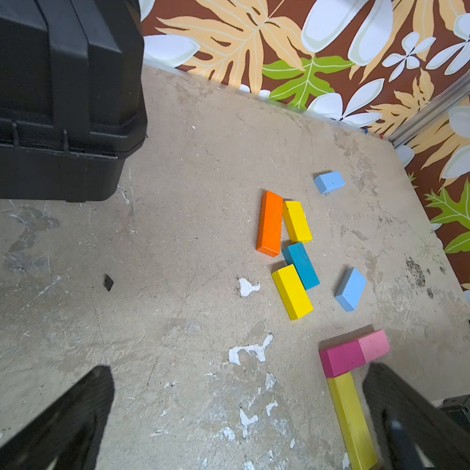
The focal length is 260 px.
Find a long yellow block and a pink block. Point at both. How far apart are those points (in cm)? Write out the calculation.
Long yellow block: pixel (294, 216), depth ≈ 38.7 cm
Pink block: pixel (375, 345), depth ≈ 36.2 cm
Difference in the image plane ≈ 19.8 cm
Depth difference = 38.7 - 36.2 = 2.5 cm
Total distance = √(difference in the image plane² + depth difference²) = √(19.8² + 2.5²) = 20.0 cm
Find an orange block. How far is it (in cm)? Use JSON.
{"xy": [270, 219], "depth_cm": 36.3}
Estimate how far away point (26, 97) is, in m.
0.152
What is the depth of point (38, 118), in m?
0.162
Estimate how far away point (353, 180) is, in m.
0.541
